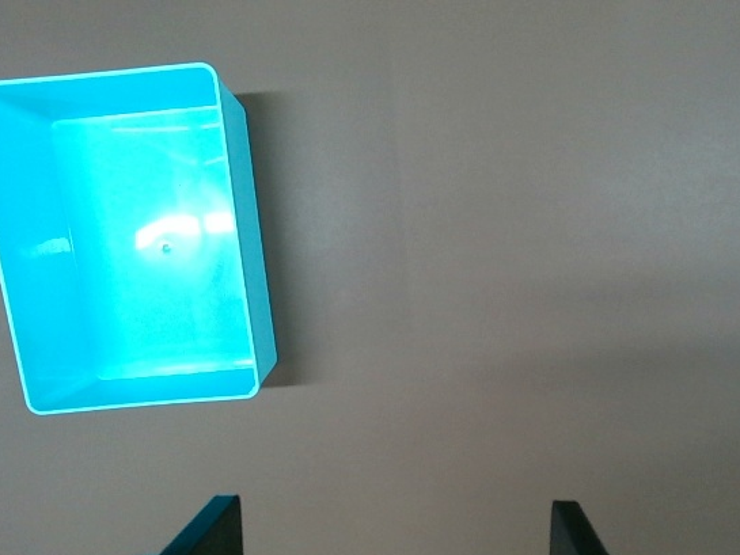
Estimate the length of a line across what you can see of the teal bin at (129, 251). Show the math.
Physical span ~ 32.3 cm
Edge pixels: (113, 72), (143, 404)
Span in pixels = sqrt((143 - 113)**2 + (404 - 72)**2) = 333 px
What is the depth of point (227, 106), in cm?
51.3
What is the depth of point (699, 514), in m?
0.657
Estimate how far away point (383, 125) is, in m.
0.584
